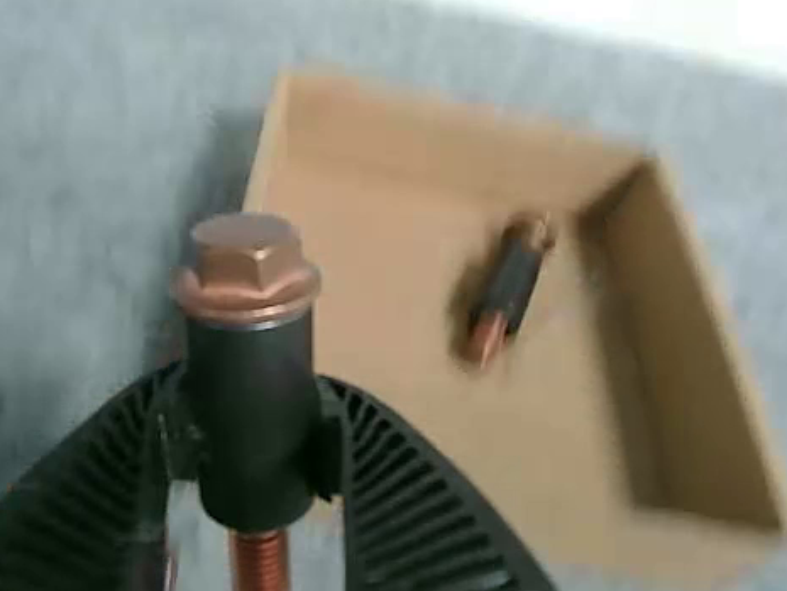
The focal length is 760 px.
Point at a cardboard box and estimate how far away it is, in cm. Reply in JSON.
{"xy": [610, 432], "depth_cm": 24.8}
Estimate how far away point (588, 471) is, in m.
0.236
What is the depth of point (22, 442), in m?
0.208
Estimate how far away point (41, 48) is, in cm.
33.9
